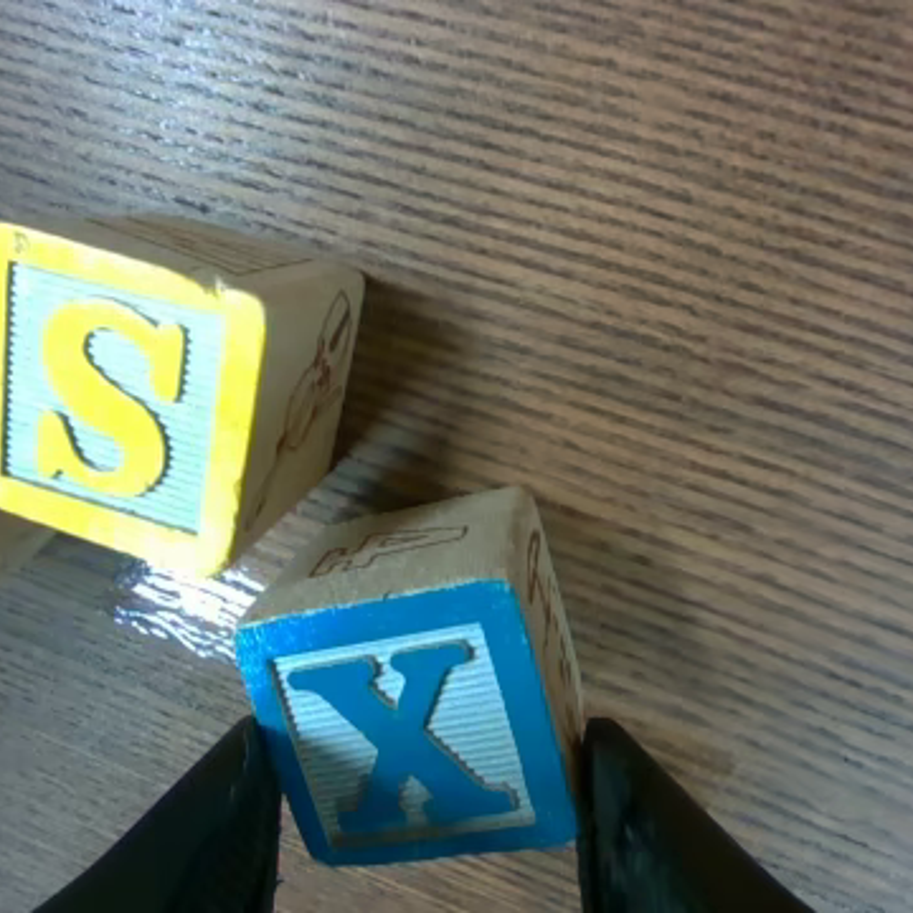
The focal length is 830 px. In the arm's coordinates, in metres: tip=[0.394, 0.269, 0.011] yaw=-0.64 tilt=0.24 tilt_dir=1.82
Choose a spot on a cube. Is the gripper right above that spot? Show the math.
Cube: pixel (401, 637)
Going straight down, the gripper lands at: (429, 756)
Gap right in the picture ≈ -0.001 m
Gap up in the picture ≈ 0.021 m
Picture right, in the arm's axes = (cos(yaw), sin(yaw)) = (cos(-0.64), sin(-0.64)) = (0.802, -0.597)
Picture up, in the arm's axes = (-sin(yaw), cos(yaw)) = (0.597, 0.802)
Move = gap right * picture right + gap up * picture up = -0.001 * (0.802, -0.597) + 0.021 * (0.597, 0.802) = (0.012, 0.017) m
New position = tip + move = (0.394, 0.269) + (0.012, 0.017) = (0.406, 0.286) m
Length of the move = sqrt(0.012^2 + 0.017^2) = 0.021 m
Lined up (within 0.02 m)? 0.021 >= 0.02, so no
